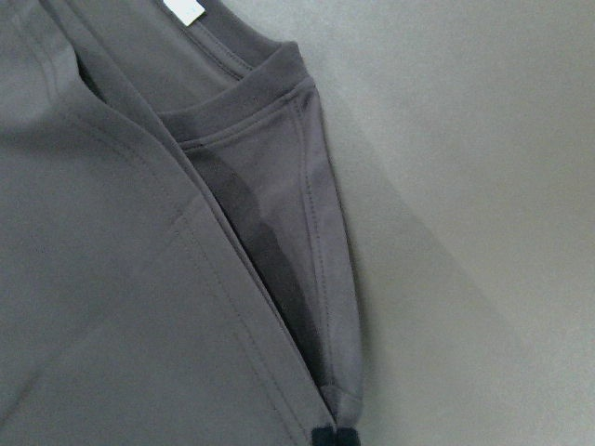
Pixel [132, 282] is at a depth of 21.1 cm.
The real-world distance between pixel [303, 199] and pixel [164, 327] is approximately 8.8 cm.
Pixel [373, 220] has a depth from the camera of 20.0 cm.
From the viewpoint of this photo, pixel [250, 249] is 21.2 cm away.
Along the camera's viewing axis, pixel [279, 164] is 21.2 cm out.
